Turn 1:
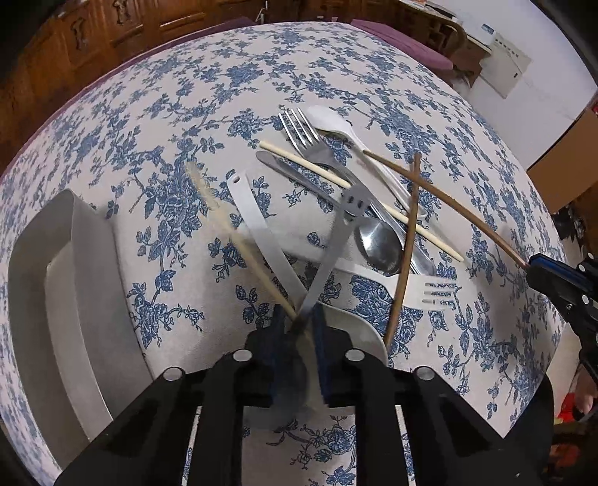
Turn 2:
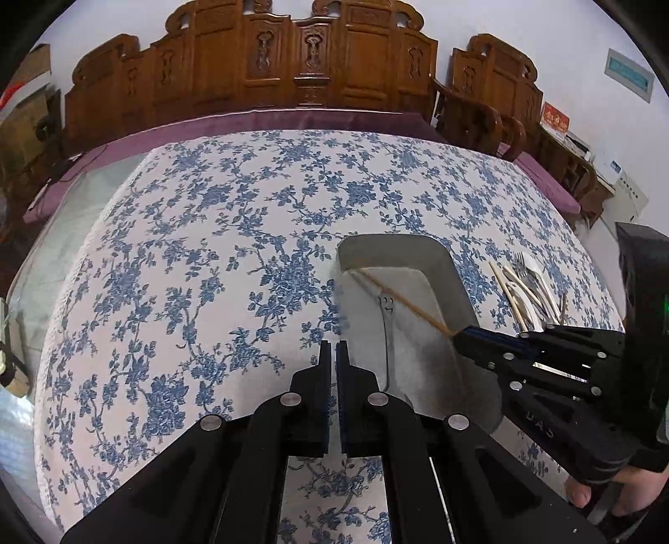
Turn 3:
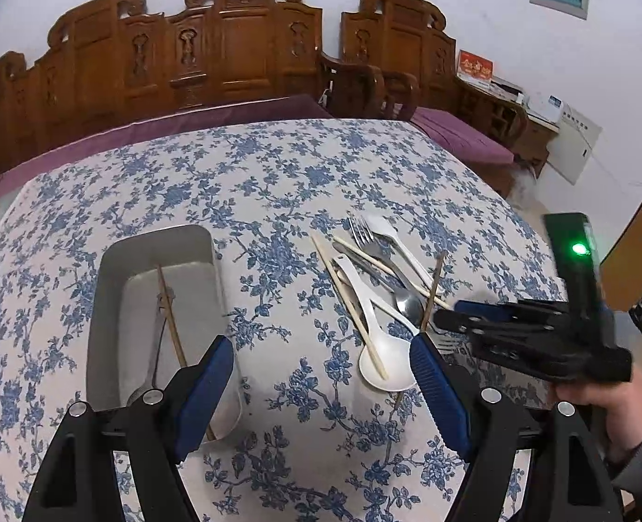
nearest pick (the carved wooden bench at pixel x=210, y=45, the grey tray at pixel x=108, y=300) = the grey tray
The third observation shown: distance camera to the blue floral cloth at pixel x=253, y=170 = 45.4cm
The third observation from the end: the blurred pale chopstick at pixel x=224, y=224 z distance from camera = 15.2cm
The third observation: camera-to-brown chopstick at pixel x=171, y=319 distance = 24.8cm
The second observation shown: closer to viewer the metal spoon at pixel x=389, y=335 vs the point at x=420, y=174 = the metal spoon at pixel x=389, y=335
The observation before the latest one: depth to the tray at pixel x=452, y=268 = 24.9cm
